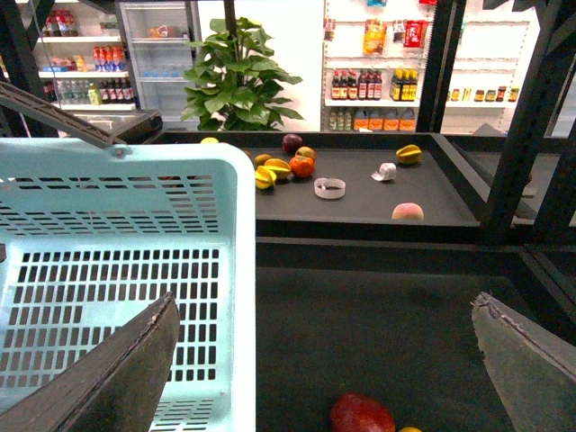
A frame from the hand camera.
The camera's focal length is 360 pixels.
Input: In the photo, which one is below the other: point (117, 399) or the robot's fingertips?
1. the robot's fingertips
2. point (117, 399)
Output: 2
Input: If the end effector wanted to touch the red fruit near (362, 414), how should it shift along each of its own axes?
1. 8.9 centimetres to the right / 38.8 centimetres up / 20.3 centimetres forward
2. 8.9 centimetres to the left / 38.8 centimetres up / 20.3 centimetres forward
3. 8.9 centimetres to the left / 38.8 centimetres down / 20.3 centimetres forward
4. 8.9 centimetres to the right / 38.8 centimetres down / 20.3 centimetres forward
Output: 4
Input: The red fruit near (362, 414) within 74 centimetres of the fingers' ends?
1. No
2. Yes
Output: 2
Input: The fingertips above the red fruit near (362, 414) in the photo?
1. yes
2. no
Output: 1
